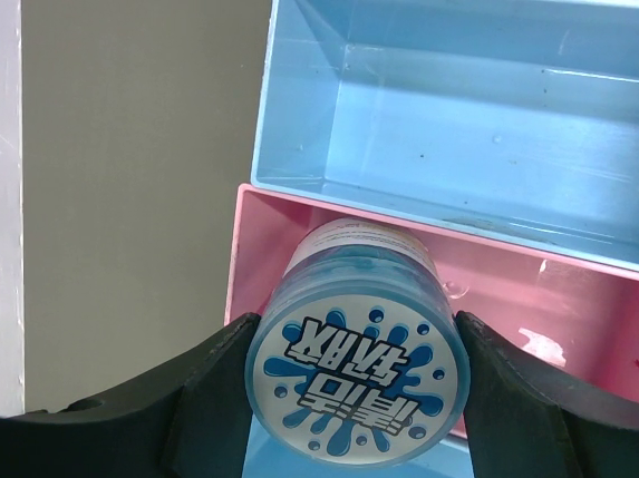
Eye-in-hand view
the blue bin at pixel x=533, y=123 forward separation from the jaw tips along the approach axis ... 4 inches
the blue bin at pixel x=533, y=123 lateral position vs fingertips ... 3 inches to the right
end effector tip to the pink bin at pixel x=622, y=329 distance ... 5 inches
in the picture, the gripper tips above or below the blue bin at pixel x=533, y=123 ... below
